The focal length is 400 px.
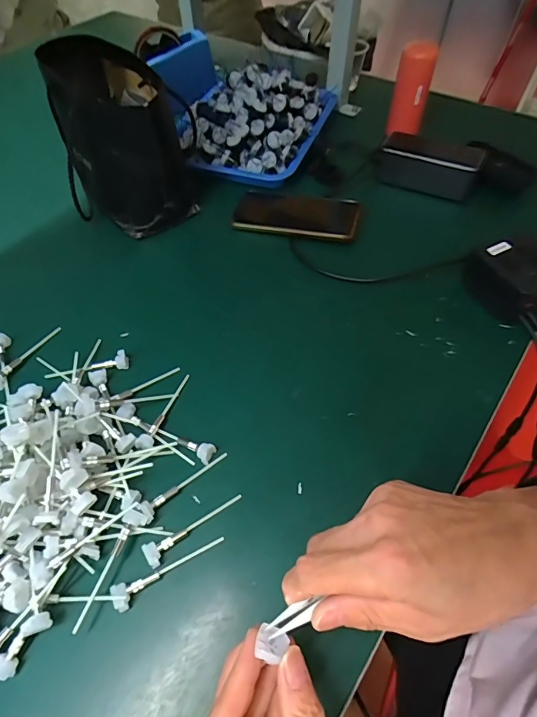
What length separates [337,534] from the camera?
8.73 inches

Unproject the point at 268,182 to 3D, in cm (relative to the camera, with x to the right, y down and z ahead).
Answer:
(-0.1, -25.0, 58.3)

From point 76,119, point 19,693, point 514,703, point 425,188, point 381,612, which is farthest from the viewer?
point 425,188

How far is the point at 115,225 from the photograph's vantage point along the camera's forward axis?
0.544 meters

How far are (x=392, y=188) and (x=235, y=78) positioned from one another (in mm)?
288

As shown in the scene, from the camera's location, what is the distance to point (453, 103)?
73.2 cm

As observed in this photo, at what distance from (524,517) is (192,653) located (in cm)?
23.3

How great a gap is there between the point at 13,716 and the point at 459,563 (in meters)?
0.301

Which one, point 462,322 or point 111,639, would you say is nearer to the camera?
point 111,639

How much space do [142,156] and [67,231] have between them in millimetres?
187

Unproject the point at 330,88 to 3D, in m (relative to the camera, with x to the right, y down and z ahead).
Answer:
(0.105, -0.461, 0.708)

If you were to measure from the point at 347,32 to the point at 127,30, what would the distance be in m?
0.588

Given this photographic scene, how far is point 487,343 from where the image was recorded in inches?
17.06

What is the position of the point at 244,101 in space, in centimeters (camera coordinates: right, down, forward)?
(-3.6, -37.0, 59.1)

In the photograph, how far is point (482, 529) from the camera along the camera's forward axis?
207 millimetres

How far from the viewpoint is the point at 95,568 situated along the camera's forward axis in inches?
12.03

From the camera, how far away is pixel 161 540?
31.3 centimetres

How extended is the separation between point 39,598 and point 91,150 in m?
0.452

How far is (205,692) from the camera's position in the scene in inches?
10.33

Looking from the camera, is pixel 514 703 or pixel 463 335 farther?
pixel 463 335

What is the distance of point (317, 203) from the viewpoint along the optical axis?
580mm

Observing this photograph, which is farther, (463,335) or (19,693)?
(463,335)

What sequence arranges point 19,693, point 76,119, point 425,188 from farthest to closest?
point 425,188 → point 76,119 → point 19,693
